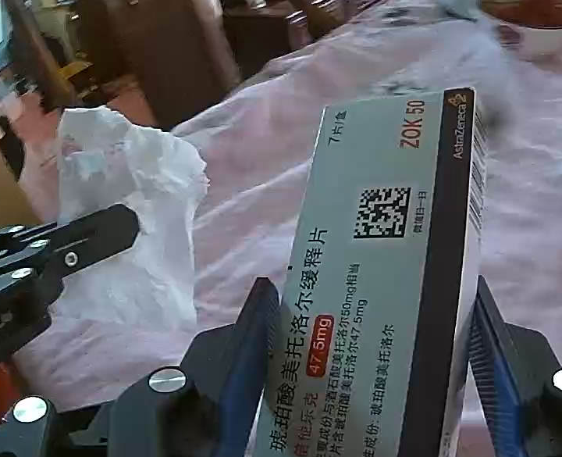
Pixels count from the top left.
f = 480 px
Tell me how far into the scene the napkin at (127,200) sits, measured from the camera. Measure in centimeters. Answer in JSON.
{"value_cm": 19.2}
Say the depth of the grey-white medicine box at (393,262). Measure in centimeters. Answer in JSON.
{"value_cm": 10.3}
Out of point (96,35) and point (228,102), which is closer in? Answer in JSON.
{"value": "point (228,102)"}
Which is nearer to us in this shot, point (247,226) or point (438,199)? Answer in JSON.
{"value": "point (438,199)"}
how far is the grey-white medicine box at (393,262) from the napkin at (127,200) in real life
Measure in centimeters. Answer in JSON.
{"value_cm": 12.7}
From where this photo was taken, how far away is point (312,207), in centimeters? Answer in JSON.
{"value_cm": 12.1}
